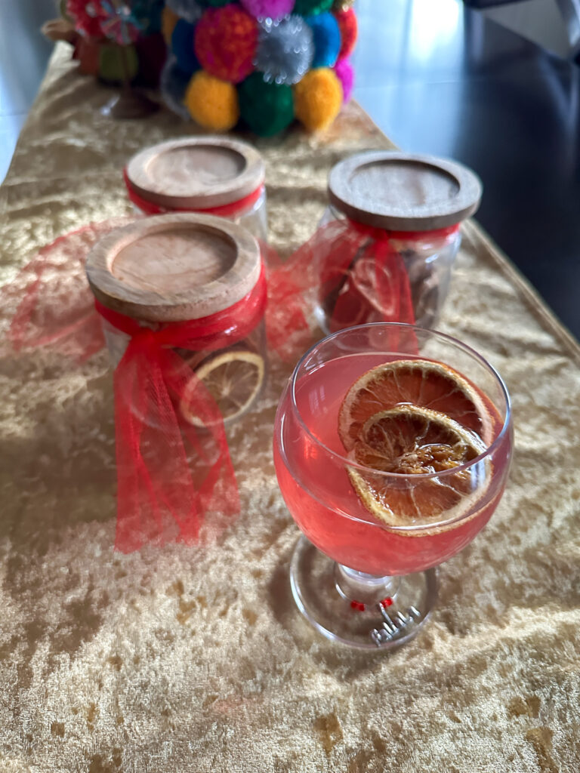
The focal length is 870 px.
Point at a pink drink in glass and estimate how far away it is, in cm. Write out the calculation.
Location: (334, 487)
Opposite edges: (279, 411), (457, 552)
Size in the image = √((457 − 279)² + (552 − 411)²) = 227 px
Physical size ≈ 9.1 cm
Depth = focal length × physical size / size in the image = 870 × 9.1 / 227 = 34.9 cm
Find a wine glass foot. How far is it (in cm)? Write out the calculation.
Location: (355, 612)
Opposite edges: (290, 583), (424, 621)
Size in the image = √((424 − 290)² + (621 − 583)²) = 139 px
Physical size ≈ 6.4 cm
Depth = focal length × physical size / size in the image = 870 × 6.4 / 139 = 40.1 cm
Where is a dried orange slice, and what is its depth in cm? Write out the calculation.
Location: (411, 392)
Opposite edges: (345, 396), (479, 396)
Size in the image = 479 − 345 = 134 px
Physical size ≈ 5.5 cm
Depth = focal length × physical size / size in the image = 870 × 5.5 / 134 = 35.7 cm
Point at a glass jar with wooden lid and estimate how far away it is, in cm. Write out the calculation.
Location: (184, 309)
Opposite edges: (137, 221), (242, 414)
Size in the image = √((242 − 137)² + (414 − 221)²) = 220 px
Physical size ≈ 10.7 cm
Depth = focal length × physical size / size in the image = 870 × 10.7 / 220 = 42.3 cm
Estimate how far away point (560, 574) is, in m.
0.402
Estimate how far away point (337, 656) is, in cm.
37.8
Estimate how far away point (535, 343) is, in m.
0.517
